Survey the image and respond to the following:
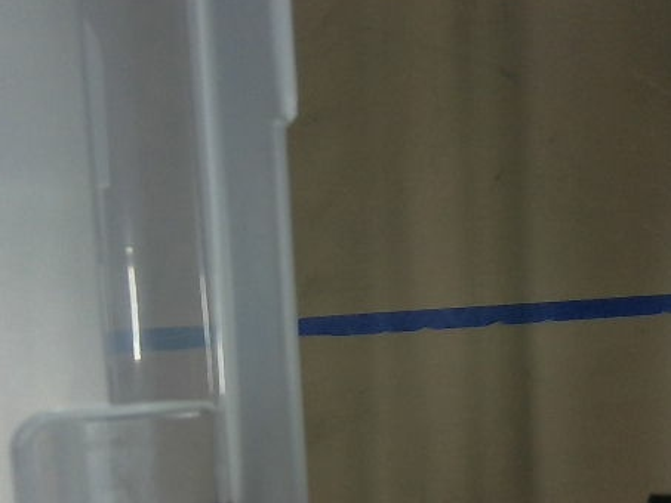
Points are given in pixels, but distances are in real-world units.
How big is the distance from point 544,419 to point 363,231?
0.431 feet

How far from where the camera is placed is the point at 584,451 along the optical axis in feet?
1.115

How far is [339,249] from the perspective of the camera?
321 millimetres

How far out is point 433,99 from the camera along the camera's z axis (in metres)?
0.318

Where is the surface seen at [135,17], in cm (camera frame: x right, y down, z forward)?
(-8.5, -10.1, 30.4)

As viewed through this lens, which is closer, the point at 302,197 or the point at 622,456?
the point at 302,197

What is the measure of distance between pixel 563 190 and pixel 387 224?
8.8 cm

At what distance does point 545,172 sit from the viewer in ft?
1.068

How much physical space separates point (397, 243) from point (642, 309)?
12.9 centimetres

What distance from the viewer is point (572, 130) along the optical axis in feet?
1.065

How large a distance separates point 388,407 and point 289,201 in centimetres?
10.9

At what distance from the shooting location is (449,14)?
0.315 m

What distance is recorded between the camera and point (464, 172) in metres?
0.322

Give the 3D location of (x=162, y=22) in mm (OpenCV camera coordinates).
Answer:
(-75, -99, 305)

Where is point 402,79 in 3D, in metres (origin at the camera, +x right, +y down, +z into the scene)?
(0.031, -0.079, 0.316)

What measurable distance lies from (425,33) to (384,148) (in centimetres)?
5.6

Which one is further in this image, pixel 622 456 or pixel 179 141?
pixel 622 456

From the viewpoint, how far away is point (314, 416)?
327 millimetres

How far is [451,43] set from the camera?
31.7cm

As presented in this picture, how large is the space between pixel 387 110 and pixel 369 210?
47 millimetres
